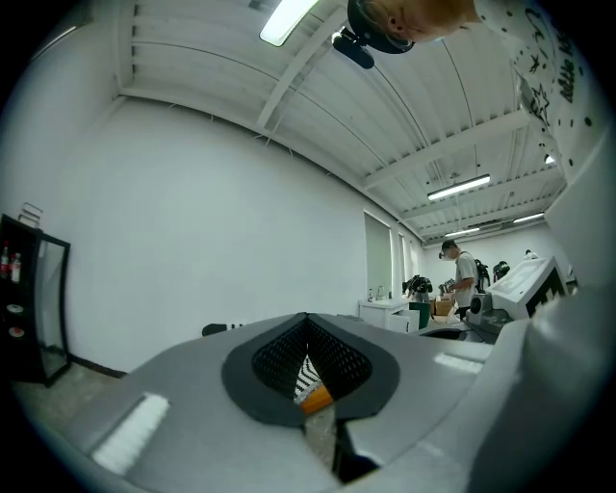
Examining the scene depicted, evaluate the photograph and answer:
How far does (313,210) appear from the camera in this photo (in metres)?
1.746

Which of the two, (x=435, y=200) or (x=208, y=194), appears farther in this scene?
(x=435, y=200)

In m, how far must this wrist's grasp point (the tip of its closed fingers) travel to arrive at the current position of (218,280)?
1.182

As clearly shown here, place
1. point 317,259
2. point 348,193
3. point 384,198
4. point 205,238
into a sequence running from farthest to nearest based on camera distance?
point 384,198, point 348,193, point 317,259, point 205,238

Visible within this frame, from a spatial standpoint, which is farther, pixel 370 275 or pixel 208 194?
pixel 370 275

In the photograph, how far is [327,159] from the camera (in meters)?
1.832

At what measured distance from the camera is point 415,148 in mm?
1483

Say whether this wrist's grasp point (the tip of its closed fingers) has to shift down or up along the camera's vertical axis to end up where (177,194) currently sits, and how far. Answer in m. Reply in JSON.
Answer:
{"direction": "up", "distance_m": 0.463}

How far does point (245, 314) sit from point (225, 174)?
4.186 ft

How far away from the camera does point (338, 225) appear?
1.969 meters

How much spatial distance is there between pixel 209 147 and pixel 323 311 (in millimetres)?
2122

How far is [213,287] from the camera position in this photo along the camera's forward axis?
99.3cm

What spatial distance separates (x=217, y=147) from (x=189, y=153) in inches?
11.22

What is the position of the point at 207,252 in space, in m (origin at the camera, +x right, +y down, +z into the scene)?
(-0.787, 0.060, 1.014)

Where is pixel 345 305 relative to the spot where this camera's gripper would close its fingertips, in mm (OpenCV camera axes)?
(482, 736, 1666)

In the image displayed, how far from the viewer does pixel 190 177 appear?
38.94 inches

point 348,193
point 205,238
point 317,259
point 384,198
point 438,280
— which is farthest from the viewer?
point 438,280

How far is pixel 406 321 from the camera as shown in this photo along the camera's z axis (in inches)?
54.16

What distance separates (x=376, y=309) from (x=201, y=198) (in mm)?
2274

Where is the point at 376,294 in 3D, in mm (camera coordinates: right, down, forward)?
(1128, 798, 2163)

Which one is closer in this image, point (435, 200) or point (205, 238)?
point (205, 238)

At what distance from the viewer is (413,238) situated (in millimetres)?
4191

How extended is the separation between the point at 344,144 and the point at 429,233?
4.273 m

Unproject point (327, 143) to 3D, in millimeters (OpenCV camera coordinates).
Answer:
(266, -1324, 1665)

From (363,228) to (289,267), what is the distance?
1530 mm

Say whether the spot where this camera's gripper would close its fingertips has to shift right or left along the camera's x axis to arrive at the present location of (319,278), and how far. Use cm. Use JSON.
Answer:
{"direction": "right", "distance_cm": 12.5}

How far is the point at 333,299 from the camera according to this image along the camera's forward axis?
1.682 metres
